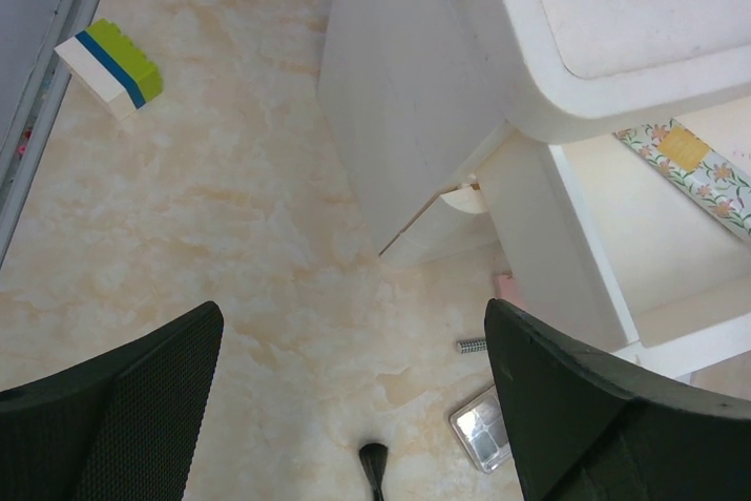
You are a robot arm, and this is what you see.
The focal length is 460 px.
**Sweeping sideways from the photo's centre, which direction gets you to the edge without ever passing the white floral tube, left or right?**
left

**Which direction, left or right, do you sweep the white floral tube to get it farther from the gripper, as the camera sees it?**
right

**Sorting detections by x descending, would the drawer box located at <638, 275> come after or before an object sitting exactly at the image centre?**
before

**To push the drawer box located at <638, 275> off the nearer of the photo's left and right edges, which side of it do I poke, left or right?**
left

